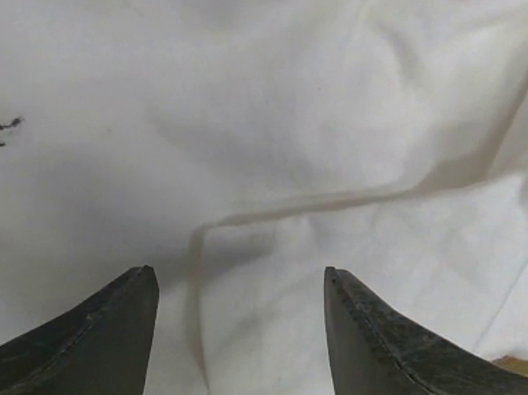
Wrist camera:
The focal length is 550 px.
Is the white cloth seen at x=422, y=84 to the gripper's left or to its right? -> right
